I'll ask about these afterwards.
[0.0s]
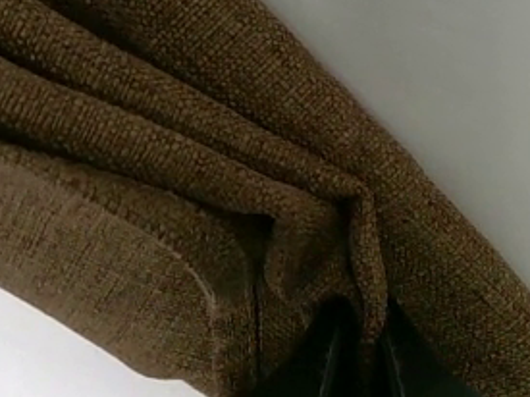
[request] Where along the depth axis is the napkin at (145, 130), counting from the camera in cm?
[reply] 13.3 cm
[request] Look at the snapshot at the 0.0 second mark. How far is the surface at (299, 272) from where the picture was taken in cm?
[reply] 13.9 cm
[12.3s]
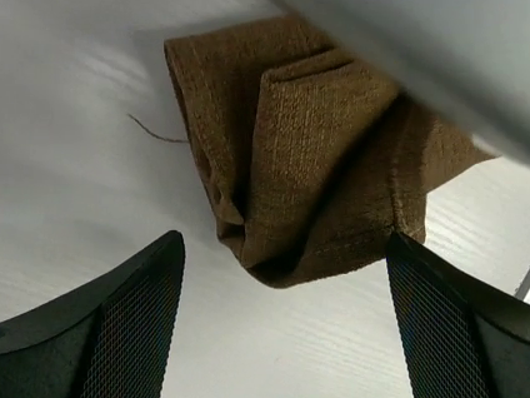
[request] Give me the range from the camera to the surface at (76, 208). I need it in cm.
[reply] 17.2 cm
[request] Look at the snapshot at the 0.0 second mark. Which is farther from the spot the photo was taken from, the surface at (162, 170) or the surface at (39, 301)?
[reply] The surface at (39, 301)
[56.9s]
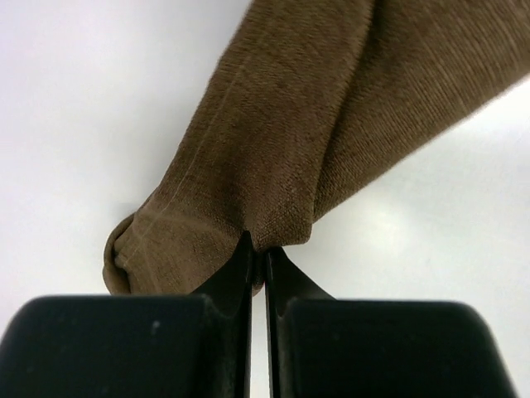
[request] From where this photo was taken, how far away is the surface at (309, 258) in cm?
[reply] 20.0 cm
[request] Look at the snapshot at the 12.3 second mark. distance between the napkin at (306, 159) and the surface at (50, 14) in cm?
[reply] 9.1 cm
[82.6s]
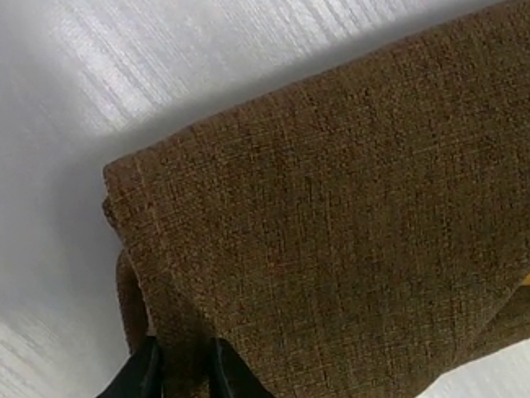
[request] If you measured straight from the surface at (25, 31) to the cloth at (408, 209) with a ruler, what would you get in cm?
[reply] 9.4 cm
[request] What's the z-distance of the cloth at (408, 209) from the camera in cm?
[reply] 15.5 cm
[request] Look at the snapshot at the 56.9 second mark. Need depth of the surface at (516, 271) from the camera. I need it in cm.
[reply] 17.1 cm
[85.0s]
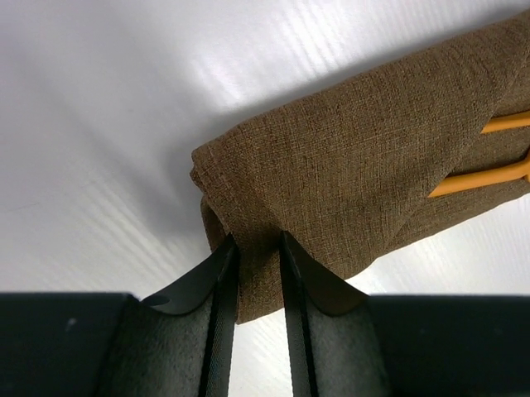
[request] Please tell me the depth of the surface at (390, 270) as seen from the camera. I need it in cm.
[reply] 20.0 cm
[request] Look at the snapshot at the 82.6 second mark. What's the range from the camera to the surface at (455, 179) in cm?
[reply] 15.7 cm
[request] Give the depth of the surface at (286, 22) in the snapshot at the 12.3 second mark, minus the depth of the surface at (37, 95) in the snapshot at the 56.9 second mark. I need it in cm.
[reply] -5.2 cm
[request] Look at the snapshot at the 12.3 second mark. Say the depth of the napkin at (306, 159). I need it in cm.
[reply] 14.4 cm
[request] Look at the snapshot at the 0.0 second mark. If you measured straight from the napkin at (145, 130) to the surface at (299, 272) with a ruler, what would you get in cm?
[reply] 3.7 cm
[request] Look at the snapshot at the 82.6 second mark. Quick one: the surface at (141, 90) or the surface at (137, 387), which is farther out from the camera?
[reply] The surface at (141, 90)
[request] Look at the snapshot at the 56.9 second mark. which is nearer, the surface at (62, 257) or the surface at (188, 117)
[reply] The surface at (188, 117)
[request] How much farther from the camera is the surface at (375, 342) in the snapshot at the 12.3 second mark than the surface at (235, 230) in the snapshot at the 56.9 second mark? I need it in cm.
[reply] 9.5 cm
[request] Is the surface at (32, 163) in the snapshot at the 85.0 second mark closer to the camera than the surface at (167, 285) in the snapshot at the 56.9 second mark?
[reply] Yes
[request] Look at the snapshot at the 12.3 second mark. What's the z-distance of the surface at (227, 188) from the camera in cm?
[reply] 15.3 cm
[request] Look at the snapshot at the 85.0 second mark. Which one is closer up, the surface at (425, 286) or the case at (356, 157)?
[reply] The case at (356, 157)
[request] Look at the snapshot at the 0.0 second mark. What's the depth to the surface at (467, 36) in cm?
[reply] 11.2 cm
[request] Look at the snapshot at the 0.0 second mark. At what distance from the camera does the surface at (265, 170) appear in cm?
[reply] 13.3 cm
